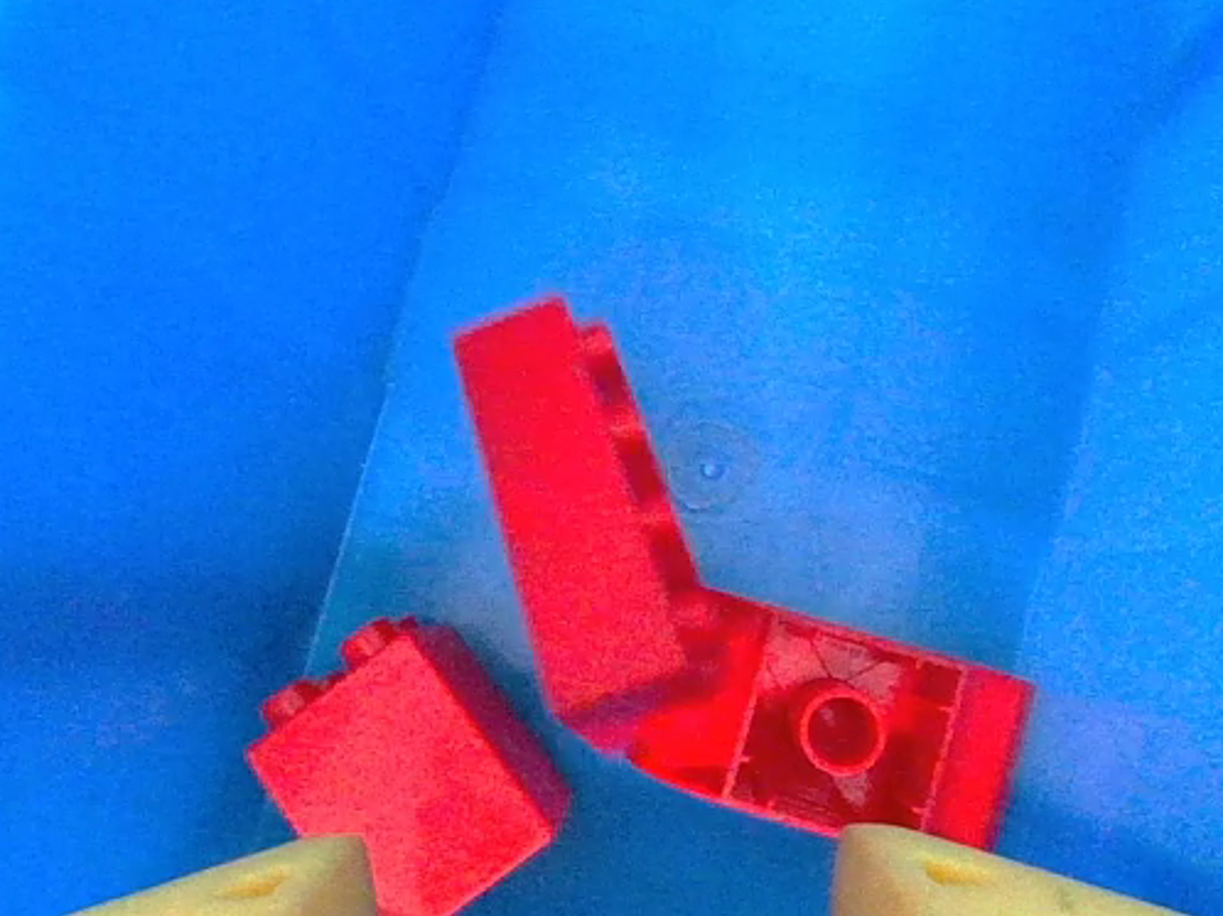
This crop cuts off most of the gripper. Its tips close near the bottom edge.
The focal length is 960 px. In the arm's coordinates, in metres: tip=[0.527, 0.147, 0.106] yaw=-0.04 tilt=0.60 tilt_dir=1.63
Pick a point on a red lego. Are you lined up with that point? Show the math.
Red lego: pixel (403, 752)
Where the gripper would land if it went straight down: (632, 781)
Gap right in the picture ≈ -0.033 m
Gap up in the picture ≈ 0.008 m
Picture right, in the arm's axes = (cos(yaw), sin(yaw)) = (cos(-0.04), sin(-0.04)) = (0.999, -0.040)
Picture up, in the arm's axes = (-sin(yaw), cos(yaw)) = (0.040, 0.999)
Move = gap right × picture right + gap up × picture up = -0.033 × (0.999, -0.040) + 0.008 × (0.040, 0.999) = (-0.033, 0.009) m
New position = tip + move = (0.527, 0.147) + (-0.033, 0.009) = (0.494, 0.156) m
Distance to move = √((-0.033)² + 0.009²) = 0.034 m
Lined up (within 0.02 m)? 0.034 ≥ 0.02, so no
